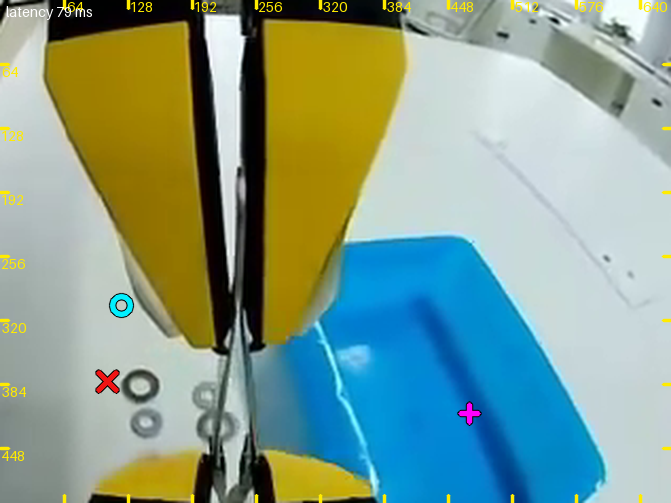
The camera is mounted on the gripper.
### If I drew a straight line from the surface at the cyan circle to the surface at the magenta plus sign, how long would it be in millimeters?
208 mm.

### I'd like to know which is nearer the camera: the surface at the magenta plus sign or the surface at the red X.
The surface at the red X.

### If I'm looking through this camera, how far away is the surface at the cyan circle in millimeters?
234 mm.

